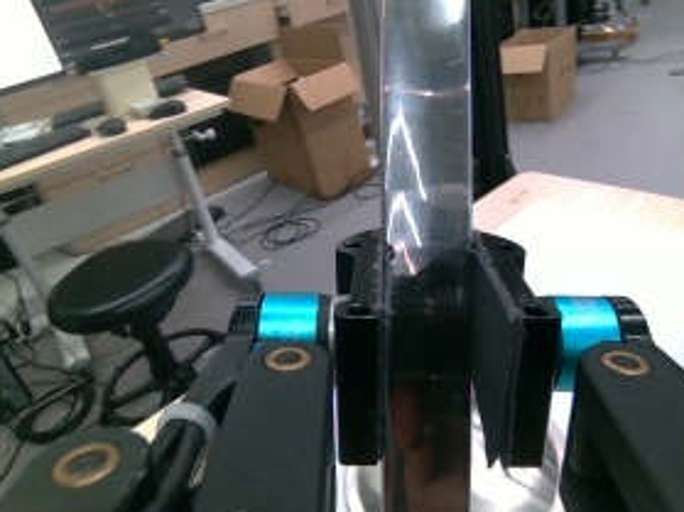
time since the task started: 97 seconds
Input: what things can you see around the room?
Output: cardboard boxes, a stool, a desk, computer mice, cables
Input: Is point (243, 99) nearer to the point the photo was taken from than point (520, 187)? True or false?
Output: False.
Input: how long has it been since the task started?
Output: it's been 97 seconds since the task started.
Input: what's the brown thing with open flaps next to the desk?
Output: it's an open cardboard box.
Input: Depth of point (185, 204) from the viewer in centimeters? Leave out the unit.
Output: 215
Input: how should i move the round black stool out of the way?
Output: roll or lift it, minding the cables
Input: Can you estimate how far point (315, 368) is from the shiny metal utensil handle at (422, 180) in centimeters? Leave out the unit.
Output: 4
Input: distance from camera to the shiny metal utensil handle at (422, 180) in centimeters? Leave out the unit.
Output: 9
